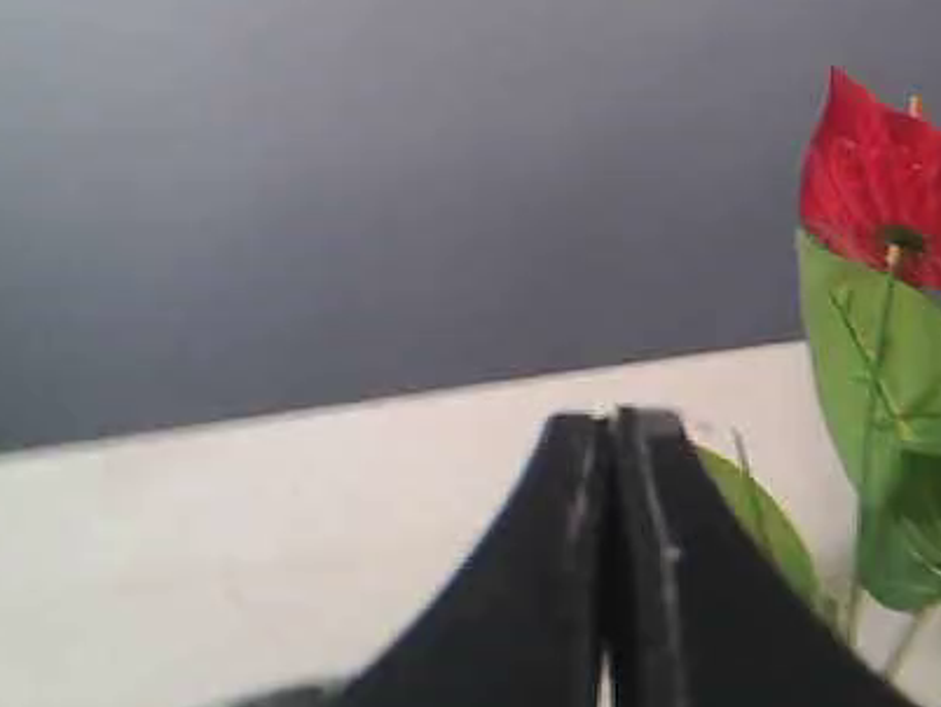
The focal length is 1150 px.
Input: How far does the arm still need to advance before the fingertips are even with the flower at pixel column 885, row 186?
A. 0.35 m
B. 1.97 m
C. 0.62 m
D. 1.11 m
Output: A
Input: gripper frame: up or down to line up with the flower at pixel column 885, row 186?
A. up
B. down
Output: B
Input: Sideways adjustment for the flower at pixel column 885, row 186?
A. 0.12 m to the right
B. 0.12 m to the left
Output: A
